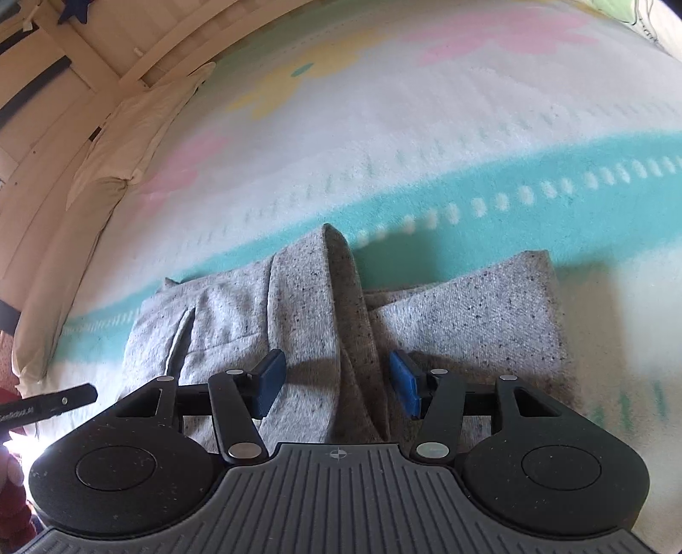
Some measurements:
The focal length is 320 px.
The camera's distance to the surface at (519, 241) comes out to 0.189 m.
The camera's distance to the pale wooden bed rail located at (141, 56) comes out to 0.862 m.
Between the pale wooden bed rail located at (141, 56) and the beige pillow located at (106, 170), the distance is 0.683 m.
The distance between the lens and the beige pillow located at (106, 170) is 0.703 m.
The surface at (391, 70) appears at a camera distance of 0.377 m.
